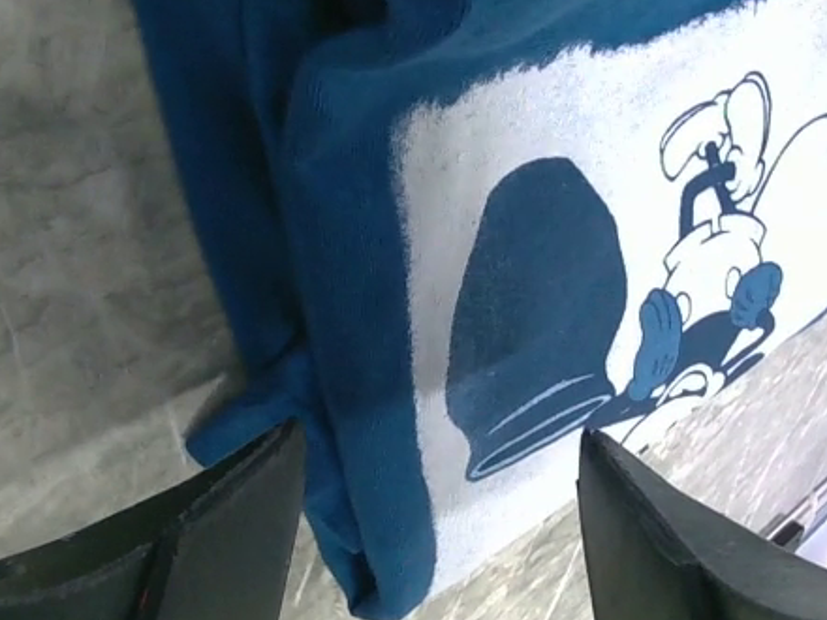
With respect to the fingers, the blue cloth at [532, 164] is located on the right.
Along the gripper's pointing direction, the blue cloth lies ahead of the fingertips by 4.6 cm.
